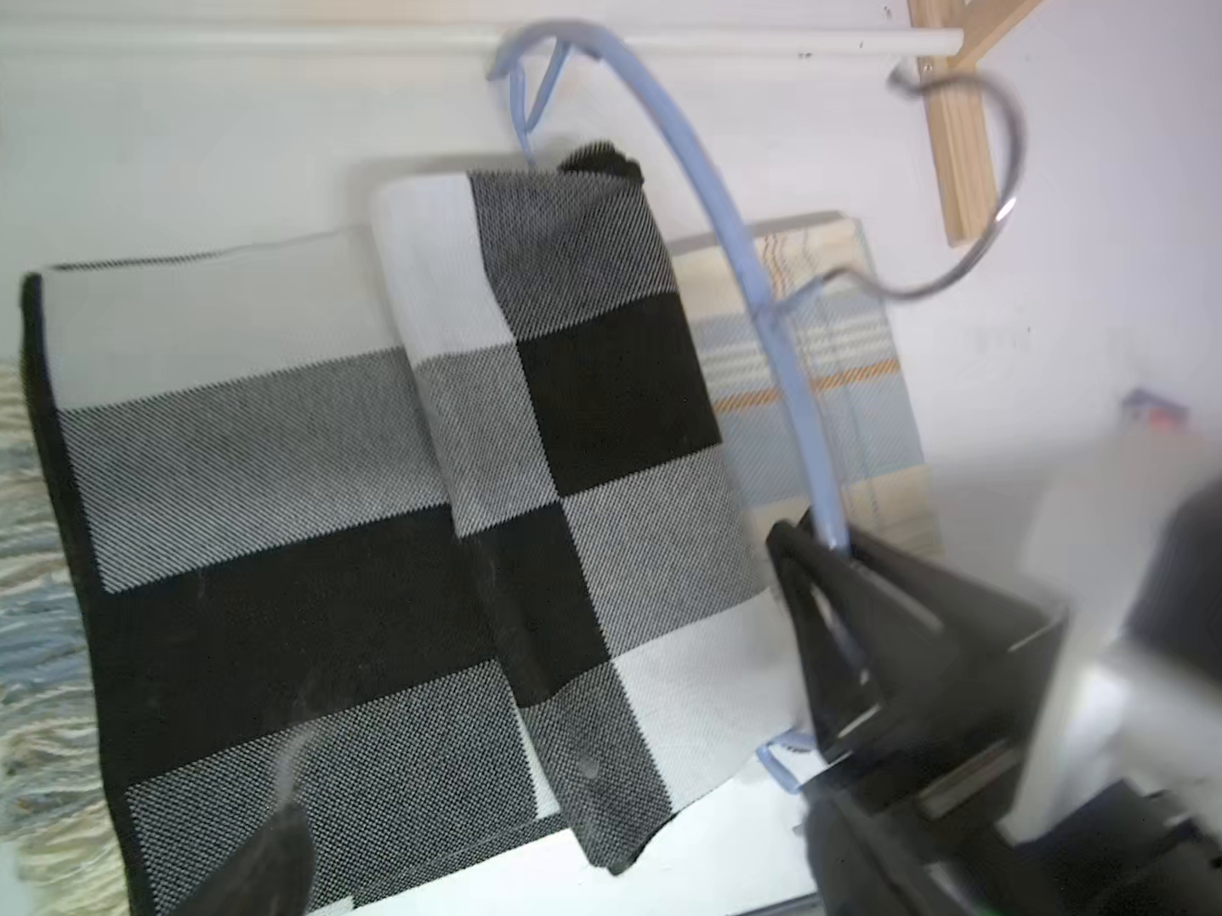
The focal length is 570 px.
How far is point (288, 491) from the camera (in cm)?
26.8
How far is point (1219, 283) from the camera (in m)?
0.398
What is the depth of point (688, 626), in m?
0.287
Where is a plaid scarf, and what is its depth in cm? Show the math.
Position in the image: (405, 543)
Opposite edges: (82, 610), (730, 482)
Apparent size = sqrt((730 - 82)**2 + (610 - 482)**2) = 661 px
Actual size ~ 30.1 cm
Depth = focal length * actual size / apparent size = 570 * 30.1 / 661 = 26.0 cm
